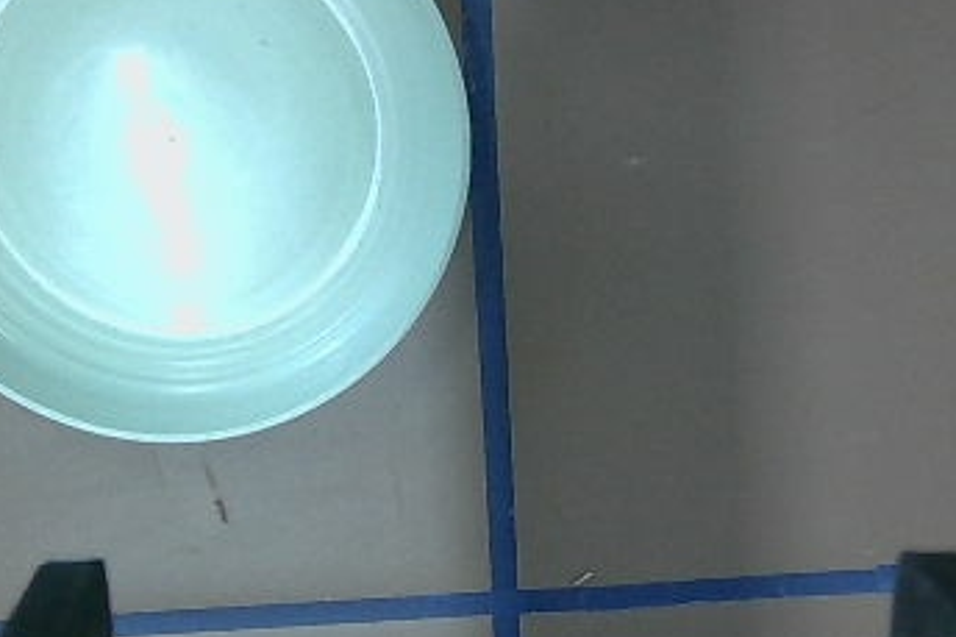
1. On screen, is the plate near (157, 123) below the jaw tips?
no
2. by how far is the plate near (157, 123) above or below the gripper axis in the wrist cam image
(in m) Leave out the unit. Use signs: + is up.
+0.031
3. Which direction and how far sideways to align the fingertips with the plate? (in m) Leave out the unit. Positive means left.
+0.099
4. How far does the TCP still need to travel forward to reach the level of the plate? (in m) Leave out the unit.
0.273
